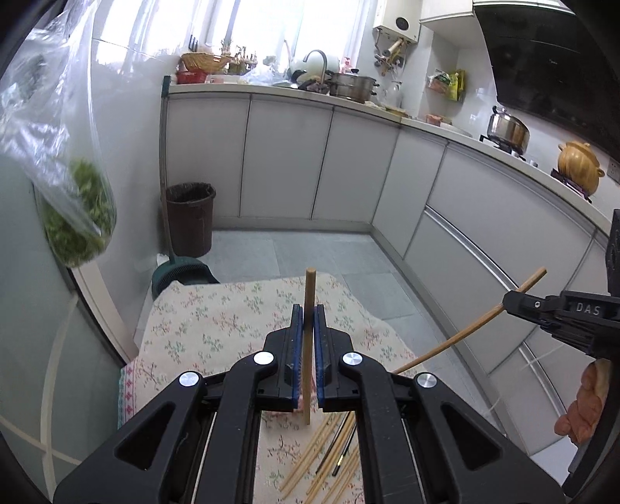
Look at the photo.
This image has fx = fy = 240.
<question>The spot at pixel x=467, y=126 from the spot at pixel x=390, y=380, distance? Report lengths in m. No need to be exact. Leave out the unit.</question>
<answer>1.77</answer>
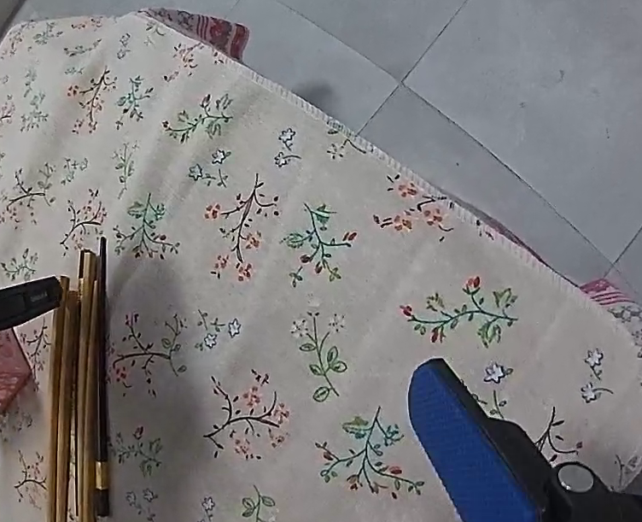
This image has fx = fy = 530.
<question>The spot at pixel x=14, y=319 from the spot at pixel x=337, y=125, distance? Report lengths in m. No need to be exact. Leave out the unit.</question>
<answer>0.20</answer>
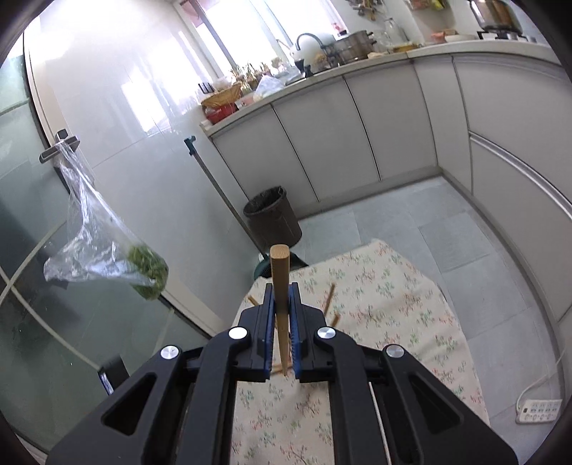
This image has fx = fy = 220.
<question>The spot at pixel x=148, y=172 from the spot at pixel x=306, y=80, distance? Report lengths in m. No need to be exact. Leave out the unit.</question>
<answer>0.83</answer>
